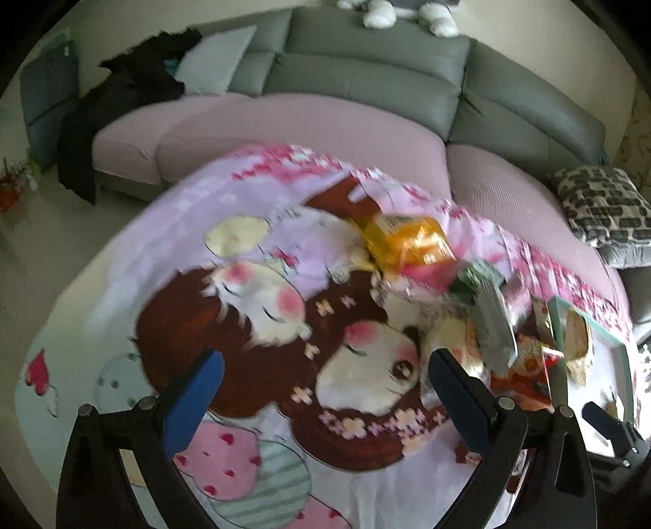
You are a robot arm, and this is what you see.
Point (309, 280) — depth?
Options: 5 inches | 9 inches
9 inches
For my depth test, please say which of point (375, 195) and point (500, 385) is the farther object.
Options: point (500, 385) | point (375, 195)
point (375, 195)
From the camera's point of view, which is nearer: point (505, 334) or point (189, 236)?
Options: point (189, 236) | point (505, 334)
point (505, 334)
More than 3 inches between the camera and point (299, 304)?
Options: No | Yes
Yes
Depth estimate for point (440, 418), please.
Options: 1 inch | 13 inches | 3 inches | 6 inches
6 inches
